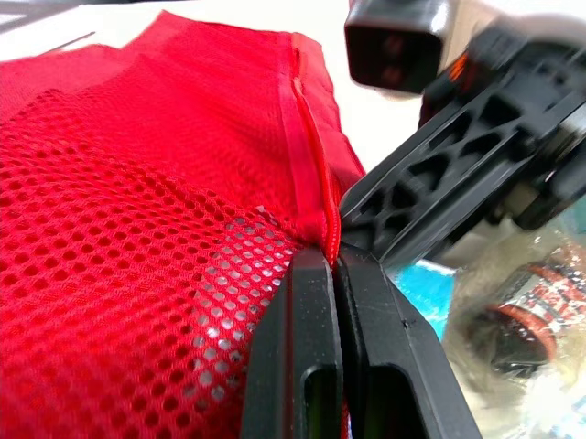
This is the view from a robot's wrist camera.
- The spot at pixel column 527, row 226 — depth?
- 12.2 cm
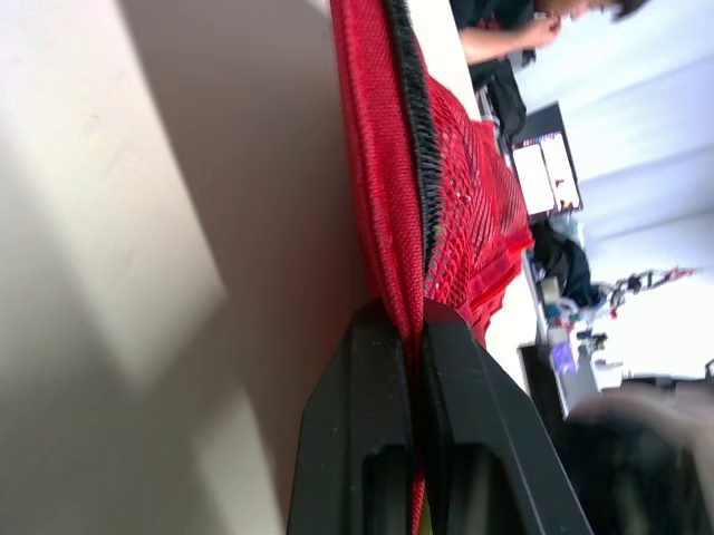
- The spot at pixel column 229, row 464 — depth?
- 9.6 cm
